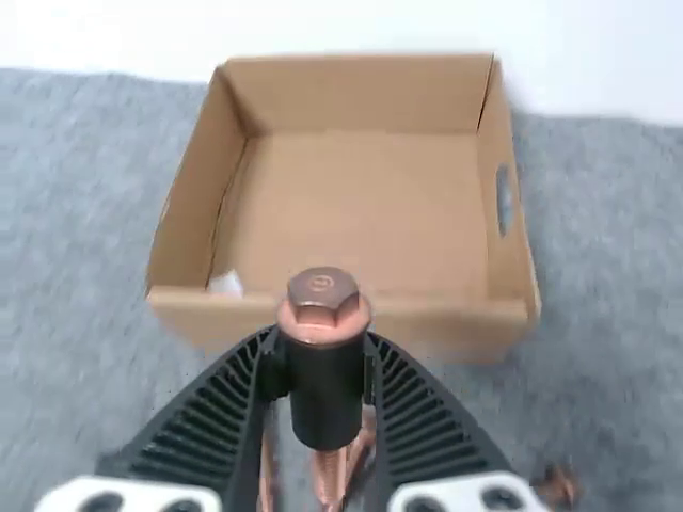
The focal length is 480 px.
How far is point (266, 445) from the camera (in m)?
0.26
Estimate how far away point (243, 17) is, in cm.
37.4
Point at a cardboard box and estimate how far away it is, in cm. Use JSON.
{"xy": [356, 164], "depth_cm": 36.1}
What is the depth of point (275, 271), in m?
0.32
